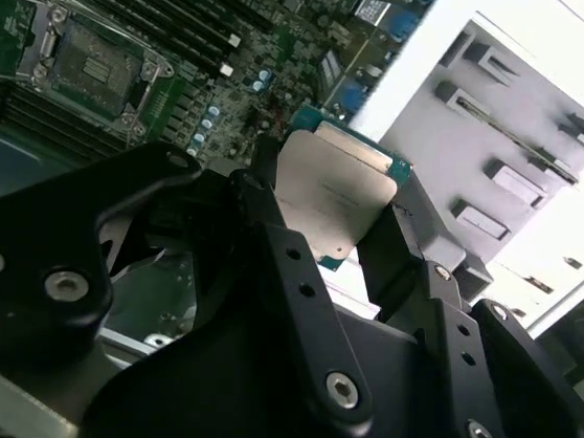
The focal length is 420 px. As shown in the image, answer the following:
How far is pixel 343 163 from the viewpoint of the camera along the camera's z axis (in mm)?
137

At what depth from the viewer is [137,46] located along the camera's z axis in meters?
0.311

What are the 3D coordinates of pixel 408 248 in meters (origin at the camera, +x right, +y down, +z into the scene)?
(0.035, 0.009, 0.125)

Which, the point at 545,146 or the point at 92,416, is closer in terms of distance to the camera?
the point at 92,416

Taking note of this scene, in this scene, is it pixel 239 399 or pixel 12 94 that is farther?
pixel 12 94

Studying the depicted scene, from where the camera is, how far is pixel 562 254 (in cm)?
42.3

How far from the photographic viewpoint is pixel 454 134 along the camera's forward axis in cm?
35.4

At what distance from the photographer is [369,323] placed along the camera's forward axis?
0.090 m

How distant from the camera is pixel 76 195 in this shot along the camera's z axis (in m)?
0.078

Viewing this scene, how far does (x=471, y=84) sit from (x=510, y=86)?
0.032 meters

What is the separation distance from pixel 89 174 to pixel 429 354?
8.0 cm

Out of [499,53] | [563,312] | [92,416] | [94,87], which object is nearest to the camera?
[92,416]

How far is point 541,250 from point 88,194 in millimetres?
454

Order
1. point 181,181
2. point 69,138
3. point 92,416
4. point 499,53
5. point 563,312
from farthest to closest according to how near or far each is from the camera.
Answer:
point 563,312 → point 69,138 → point 499,53 → point 181,181 → point 92,416

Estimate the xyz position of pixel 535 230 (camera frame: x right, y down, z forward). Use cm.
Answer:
(24.4, 1.1, 40.8)

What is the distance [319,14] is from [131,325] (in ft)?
0.829

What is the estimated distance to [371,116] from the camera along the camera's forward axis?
0.183 metres

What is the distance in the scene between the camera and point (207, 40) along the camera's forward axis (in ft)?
1.009

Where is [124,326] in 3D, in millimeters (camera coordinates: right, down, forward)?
(-105, 67, 261)

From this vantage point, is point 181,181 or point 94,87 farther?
point 94,87

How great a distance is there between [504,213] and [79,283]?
40.3cm

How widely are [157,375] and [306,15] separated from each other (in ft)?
0.974

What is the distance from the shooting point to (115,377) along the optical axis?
0.061 metres
